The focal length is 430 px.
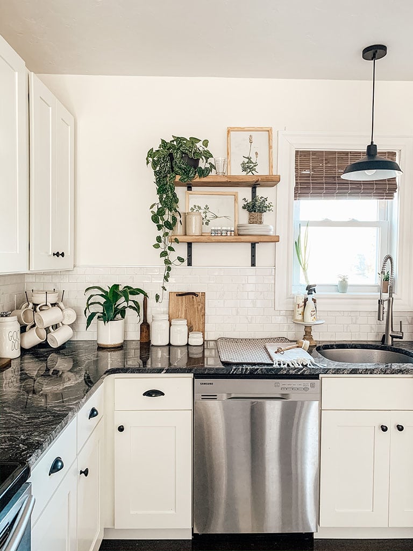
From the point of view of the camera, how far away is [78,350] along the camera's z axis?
2543 mm

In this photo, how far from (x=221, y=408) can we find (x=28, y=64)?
2.32 m

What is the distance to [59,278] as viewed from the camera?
9.13 ft

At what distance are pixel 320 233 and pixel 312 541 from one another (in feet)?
6.07

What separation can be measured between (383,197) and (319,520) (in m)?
2.00

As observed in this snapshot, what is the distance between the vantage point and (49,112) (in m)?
2.23

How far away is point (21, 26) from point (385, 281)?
98.9 inches

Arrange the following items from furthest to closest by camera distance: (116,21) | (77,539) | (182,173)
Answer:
1. (182,173)
2. (116,21)
3. (77,539)

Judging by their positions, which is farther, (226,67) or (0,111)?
(226,67)

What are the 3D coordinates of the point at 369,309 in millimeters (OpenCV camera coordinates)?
(1084, 227, 2848)

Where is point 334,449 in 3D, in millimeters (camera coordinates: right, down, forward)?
(659, 893, 2201)

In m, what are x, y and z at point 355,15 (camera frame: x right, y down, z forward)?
(0.70, -1.23, 2.03)

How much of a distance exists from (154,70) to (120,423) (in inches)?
82.4

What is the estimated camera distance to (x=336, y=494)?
2.21 m

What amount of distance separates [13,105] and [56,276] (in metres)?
1.22

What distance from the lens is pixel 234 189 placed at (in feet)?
9.21

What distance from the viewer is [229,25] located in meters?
2.13

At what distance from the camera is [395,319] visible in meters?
2.86

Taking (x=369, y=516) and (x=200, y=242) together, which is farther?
(x=200, y=242)

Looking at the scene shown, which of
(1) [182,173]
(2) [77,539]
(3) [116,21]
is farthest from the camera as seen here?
(1) [182,173]

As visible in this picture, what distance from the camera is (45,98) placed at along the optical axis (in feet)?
7.05

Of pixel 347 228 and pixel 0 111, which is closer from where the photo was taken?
pixel 0 111

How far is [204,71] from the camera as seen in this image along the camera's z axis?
8.82 feet
